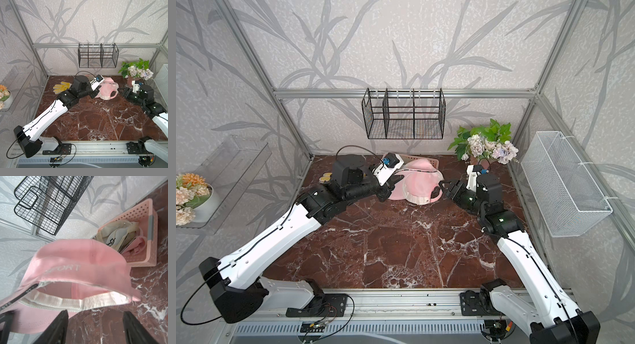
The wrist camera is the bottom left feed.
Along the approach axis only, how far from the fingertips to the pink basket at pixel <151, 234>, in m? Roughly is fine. about 0.22 metres
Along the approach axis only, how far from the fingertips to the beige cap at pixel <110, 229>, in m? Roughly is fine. about 0.42 metres
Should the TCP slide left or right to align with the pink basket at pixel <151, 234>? right
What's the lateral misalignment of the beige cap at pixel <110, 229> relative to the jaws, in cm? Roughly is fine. 7 centimetres to the right
